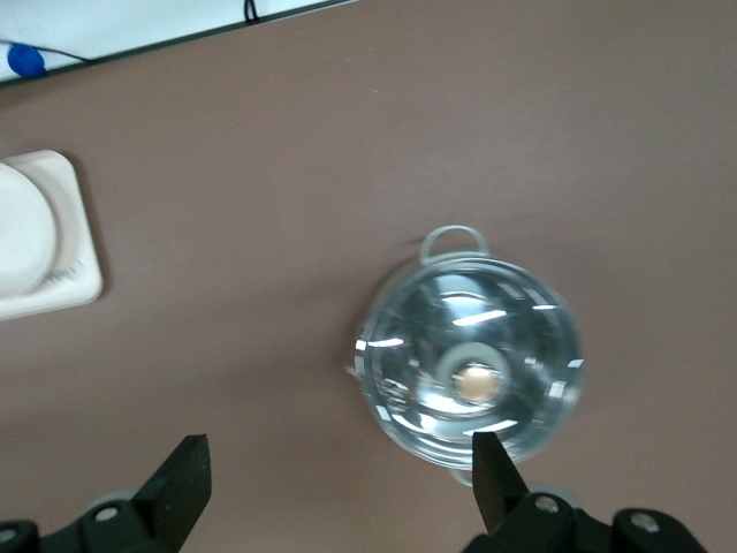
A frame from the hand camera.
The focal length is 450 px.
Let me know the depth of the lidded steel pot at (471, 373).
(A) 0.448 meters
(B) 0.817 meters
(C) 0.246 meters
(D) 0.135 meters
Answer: A
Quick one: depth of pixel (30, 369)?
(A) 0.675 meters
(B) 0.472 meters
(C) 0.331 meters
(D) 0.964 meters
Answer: A
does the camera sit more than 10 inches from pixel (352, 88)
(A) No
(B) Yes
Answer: B
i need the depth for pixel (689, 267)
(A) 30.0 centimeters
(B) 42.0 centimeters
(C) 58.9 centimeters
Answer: C
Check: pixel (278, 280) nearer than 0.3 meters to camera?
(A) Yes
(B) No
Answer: B
